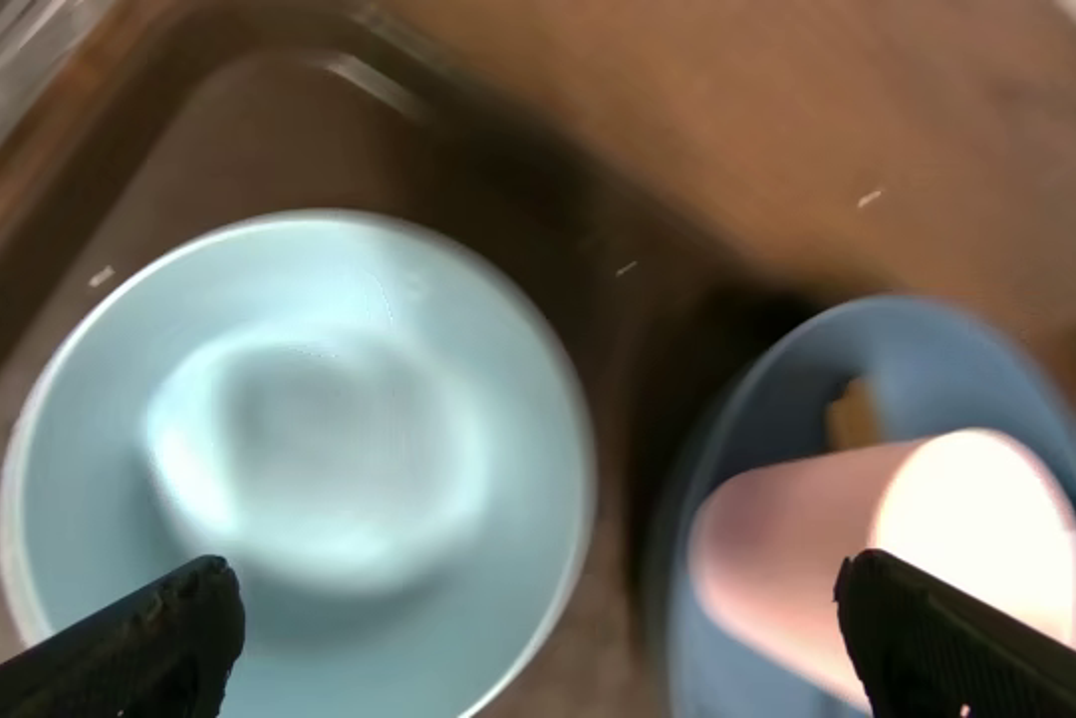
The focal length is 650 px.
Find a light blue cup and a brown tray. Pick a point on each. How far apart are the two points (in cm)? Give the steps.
Light blue cup: at (305, 415), depth ≈ 18.1 cm
Brown tray: at (283, 108), depth ≈ 19.3 cm
Offset in the image plane ≈ 9.1 cm
Depth offset = 19.3 - 18.1 = 1.2 cm
Distance = √(offset in the image plane² + depth offset²) = √(9.1² + 1.2²) = 9.2 cm
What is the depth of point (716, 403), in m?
0.20
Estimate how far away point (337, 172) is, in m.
0.20
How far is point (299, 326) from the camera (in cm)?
17.7
